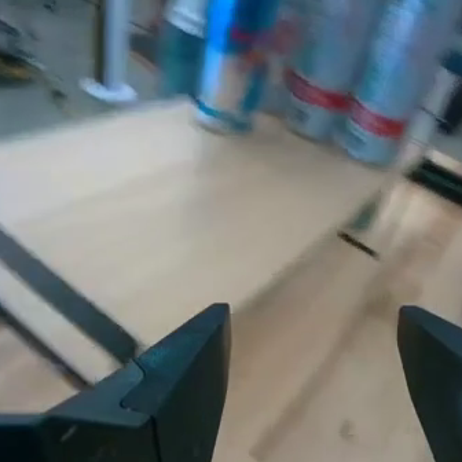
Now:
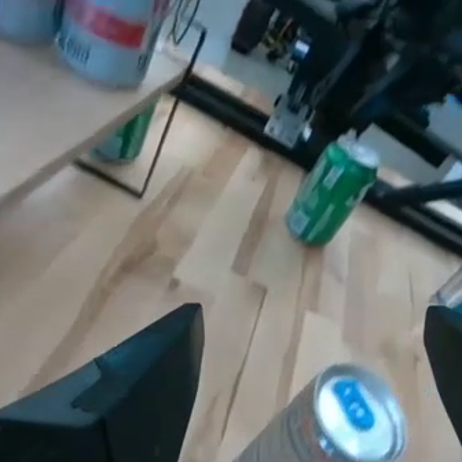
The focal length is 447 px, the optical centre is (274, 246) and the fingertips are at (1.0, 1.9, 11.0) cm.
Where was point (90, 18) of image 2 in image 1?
[367, 120]
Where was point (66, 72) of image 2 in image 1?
[344, 158]
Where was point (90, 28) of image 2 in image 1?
[365, 126]
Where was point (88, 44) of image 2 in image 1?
[363, 137]
